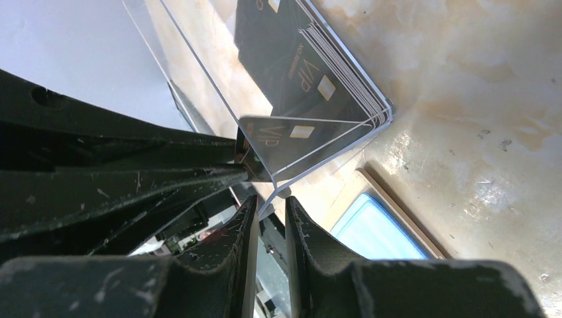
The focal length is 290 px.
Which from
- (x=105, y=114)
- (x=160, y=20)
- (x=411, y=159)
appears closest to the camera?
(x=105, y=114)

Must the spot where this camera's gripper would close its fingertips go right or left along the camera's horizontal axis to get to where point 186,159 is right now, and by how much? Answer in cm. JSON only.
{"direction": "left", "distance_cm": 4.1}

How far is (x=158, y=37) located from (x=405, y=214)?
0.549 m

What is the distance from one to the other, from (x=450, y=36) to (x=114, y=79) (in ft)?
2.150

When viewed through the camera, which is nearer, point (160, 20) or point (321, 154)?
point (321, 154)

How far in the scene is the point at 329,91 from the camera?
139 mm

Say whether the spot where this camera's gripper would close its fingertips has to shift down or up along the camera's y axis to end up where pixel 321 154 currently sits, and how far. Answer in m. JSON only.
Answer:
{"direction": "up", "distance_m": 0.023}

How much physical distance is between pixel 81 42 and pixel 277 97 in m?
0.520

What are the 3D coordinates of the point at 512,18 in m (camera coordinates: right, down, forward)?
(0.060, -0.037, 0.073)

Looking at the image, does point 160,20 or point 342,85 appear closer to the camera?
point 342,85

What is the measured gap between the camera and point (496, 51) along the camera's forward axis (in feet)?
0.261

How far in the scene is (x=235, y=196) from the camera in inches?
18.94

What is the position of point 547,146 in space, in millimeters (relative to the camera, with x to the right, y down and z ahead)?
(75, -4, 80)

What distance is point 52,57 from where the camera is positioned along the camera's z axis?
50.9cm

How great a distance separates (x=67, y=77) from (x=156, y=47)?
17.5 centimetres

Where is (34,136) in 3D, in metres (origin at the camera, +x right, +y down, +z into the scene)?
(-0.079, -0.008, 0.090)

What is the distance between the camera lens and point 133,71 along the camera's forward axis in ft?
1.975

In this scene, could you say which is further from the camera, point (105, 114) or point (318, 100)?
point (318, 100)

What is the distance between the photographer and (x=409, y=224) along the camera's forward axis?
14.1cm

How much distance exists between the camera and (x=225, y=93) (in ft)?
1.043

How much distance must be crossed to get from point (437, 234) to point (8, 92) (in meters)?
0.173

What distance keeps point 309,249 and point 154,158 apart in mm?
82

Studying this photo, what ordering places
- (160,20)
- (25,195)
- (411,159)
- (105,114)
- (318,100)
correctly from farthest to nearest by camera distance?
(160,20) > (318,100) > (411,159) > (105,114) > (25,195)

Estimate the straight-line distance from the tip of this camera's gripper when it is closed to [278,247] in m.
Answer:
0.308

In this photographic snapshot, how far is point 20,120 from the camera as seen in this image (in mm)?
84

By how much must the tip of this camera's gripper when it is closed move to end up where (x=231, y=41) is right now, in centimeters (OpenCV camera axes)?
(-3.7, -11.9, 8.6)

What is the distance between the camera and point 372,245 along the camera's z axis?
0.180 meters
